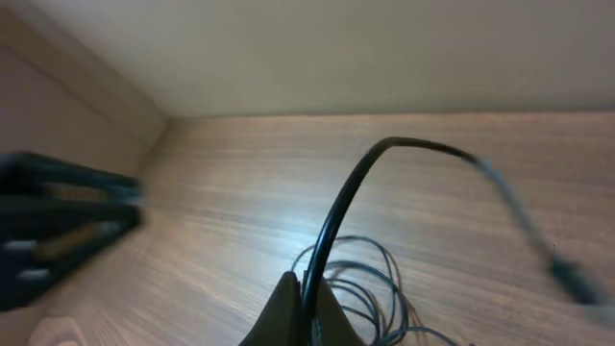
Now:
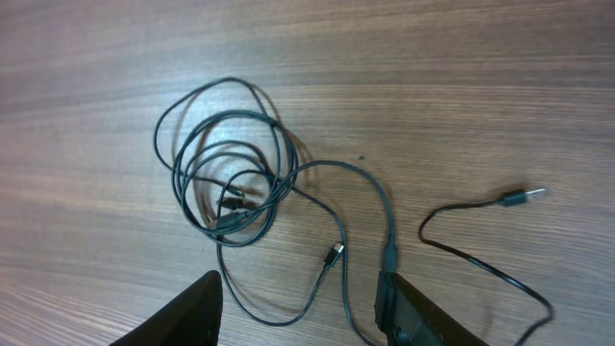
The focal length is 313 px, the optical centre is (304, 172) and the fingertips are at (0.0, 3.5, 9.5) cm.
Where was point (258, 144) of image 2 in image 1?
[377, 298]
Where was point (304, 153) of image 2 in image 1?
[414, 317]
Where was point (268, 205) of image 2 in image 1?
out of view
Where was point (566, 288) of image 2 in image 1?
out of view
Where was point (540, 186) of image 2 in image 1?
out of view
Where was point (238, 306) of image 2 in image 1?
out of view
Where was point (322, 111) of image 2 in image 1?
[439, 289]
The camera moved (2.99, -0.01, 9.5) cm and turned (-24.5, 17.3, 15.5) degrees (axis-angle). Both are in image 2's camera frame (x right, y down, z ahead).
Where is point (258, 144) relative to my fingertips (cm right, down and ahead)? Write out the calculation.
Match in image 1: (377, 298)
Lens distortion: small
With the camera's turn undone = (377, 298) rotated by (24.5, -17.3, -15.5) degrees = (290, 148)
Shift in x = 290 − 258 = 32 px
Pixels from centre = 290 − 304 = -14 px
Depth = (focal length × move right − pixels from centre × move ahead) / shift = (313 × 2.99 − (-14) × 9.5) / 32 = (935.87 − (-133)) / 32 = 1068.87 / 32 = 33.4 cm
Right of the camera = (x − centre x) × depth / focal length = (258 − 304) × 33.4 / 313 = -4.9 cm
Down from the camera = (y − centre y) × depth / focal length = (144 − 172) × 33.4 / 313 = -3.0 cm
Offset = (right, down, depth) − fingertips = (-4.9, -3.0, 33.4) − (0.0, 3.5, 9.5) = (-4.9, -6.5, 23.9) cm
If I closed now, would that point be between the fingertips? no
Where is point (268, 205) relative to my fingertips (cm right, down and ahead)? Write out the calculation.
Match in image 1: out of view, so can't triangulate
Depth ≈ 30.6 cm
Right of the camera = (x − centre x) × depth / focal length = (268 − 304) × 30.6 / 313 = -3.5 cm
Down from the camera = (y − centre y) × depth / focal length = (205 − 172) × 30.6 / 313 = 3.2 cm
Offset = (right, down, depth) − fingertips = (-3.5, 3.2, 30.6) − (0.0, 3.5, 9.5) = (-3.5, -0.3, 21.1) cm
If I closed now, would that point be between the fingertips? no
